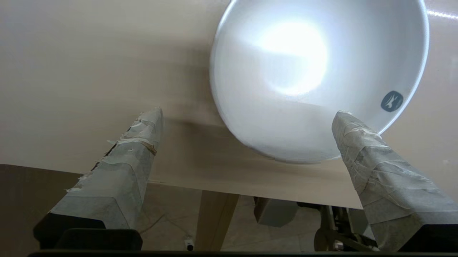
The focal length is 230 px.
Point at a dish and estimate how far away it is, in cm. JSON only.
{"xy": [315, 71], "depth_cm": 17.6}
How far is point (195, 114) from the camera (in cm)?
20.0
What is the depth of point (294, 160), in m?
0.14
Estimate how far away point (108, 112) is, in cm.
19.6
